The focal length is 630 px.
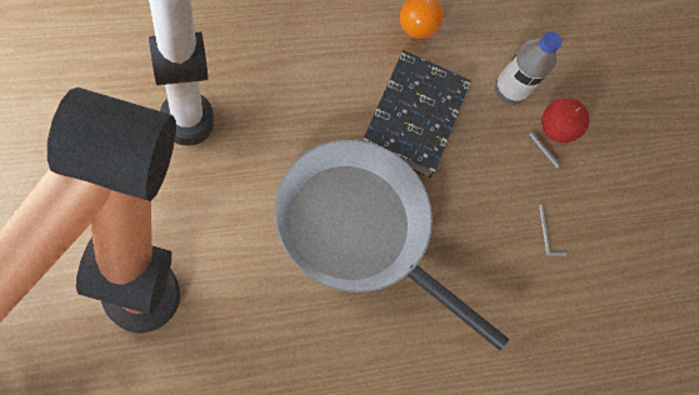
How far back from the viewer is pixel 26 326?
847mm

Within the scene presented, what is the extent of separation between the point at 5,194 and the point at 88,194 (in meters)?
0.434

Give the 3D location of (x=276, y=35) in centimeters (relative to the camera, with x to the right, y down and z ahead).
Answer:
(-12.3, -27.3, 107.3)

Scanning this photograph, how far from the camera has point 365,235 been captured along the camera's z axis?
978 millimetres

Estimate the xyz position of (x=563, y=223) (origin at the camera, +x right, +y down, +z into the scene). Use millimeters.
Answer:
(348, 43, 1052)

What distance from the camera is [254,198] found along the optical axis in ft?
3.183

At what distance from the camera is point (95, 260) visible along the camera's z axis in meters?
0.703

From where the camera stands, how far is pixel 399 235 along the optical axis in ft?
3.243

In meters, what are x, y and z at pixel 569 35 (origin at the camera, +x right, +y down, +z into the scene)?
(0.395, -0.291, 1.181)

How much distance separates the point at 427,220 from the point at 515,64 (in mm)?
295

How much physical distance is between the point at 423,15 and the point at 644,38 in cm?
44.4

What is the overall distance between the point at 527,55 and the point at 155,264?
0.651 metres

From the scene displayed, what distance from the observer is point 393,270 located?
37.48 inches

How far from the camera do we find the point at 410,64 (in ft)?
3.503

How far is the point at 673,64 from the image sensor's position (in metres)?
1.200

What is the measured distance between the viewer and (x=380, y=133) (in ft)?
3.330

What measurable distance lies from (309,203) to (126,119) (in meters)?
0.469
